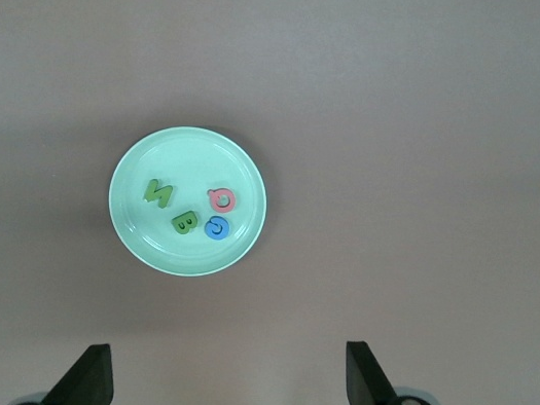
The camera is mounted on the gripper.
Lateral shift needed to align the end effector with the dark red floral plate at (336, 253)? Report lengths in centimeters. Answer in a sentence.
No dark red floral plate in view, so I can't say.
